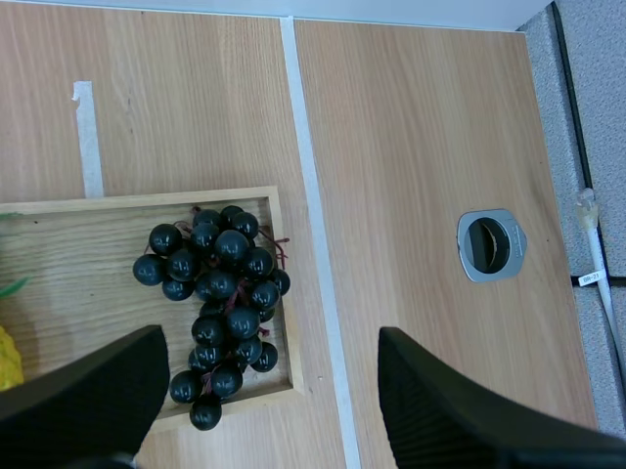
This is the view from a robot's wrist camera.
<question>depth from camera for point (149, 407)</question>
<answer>10.3 centimeters</answer>
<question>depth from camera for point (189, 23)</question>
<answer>30.4 centimeters</answer>
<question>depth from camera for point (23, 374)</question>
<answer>24.4 centimeters</answer>
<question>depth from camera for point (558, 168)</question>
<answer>39.3 centimeters</answer>
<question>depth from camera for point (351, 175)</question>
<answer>33.4 centimeters</answer>
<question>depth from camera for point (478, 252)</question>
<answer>36.6 centimeters</answer>
